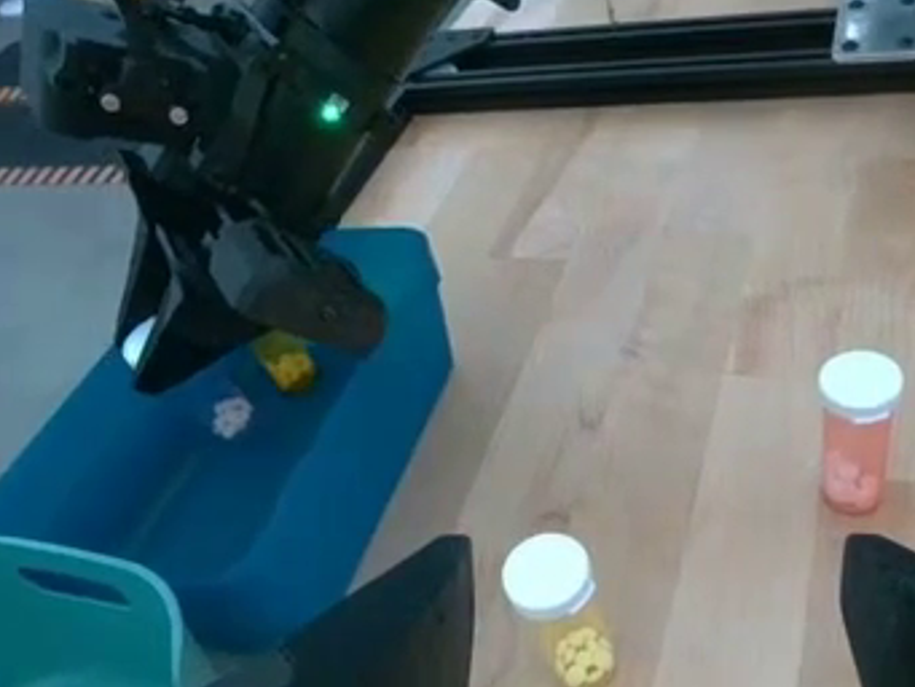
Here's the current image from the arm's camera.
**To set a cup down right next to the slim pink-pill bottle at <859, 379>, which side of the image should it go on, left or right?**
Right

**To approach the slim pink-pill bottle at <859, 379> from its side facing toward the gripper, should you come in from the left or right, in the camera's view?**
Left

